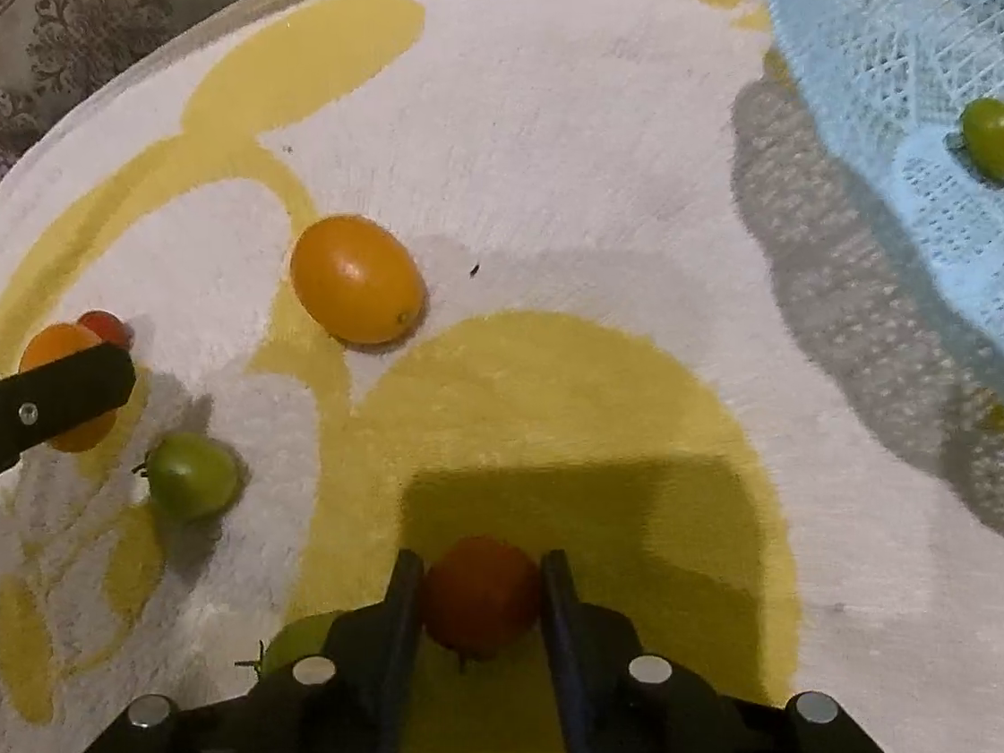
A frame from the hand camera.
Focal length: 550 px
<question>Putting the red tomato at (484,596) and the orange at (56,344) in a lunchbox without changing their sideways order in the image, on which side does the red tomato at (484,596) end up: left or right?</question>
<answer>Right.</answer>
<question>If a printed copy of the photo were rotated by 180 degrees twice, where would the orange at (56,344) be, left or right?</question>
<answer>Left.</answer>
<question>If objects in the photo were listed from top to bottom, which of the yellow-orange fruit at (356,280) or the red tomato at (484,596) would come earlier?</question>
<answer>The yellow-orange fruit.</answer>
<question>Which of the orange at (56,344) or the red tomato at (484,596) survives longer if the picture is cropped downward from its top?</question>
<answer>The red tomato.</answer>
